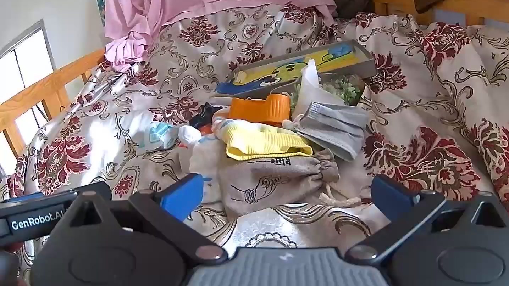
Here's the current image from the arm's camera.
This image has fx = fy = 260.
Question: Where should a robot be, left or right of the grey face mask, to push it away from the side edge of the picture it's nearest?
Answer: Right.

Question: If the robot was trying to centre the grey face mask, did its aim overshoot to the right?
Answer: No.

